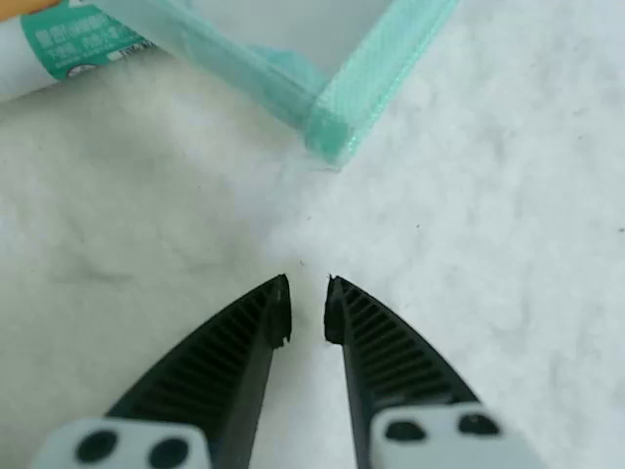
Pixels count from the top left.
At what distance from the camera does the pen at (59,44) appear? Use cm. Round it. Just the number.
15
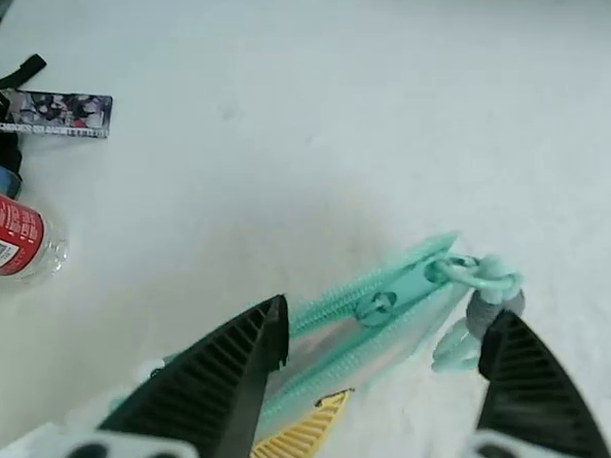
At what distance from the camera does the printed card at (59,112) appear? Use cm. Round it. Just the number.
46
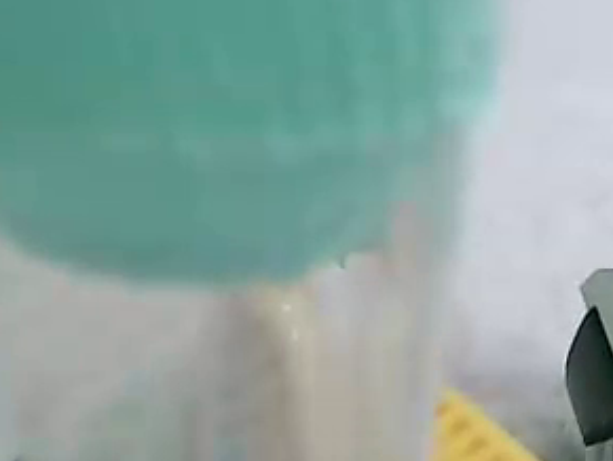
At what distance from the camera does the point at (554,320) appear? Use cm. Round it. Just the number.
31
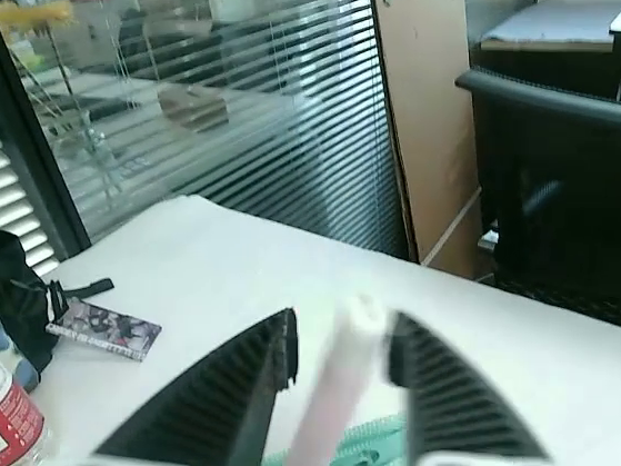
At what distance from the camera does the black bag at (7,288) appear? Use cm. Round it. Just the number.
45
